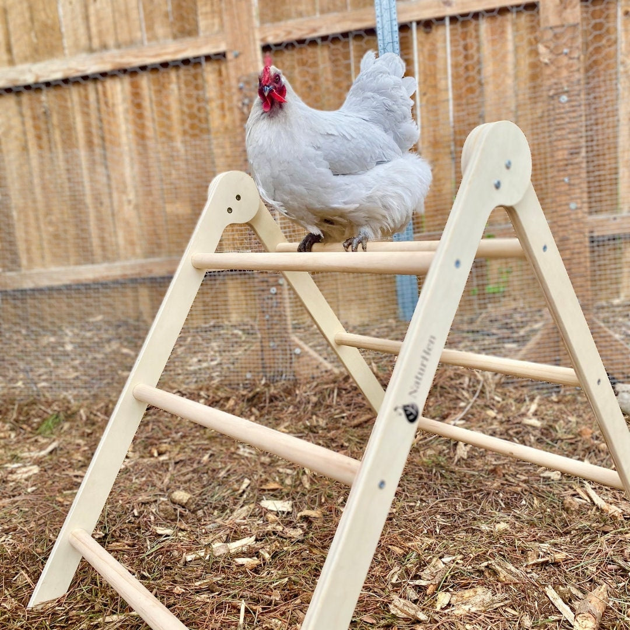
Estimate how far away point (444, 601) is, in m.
1.057
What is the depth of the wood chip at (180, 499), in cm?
150.3
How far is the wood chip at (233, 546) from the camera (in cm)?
127.5
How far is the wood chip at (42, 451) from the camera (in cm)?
185.4
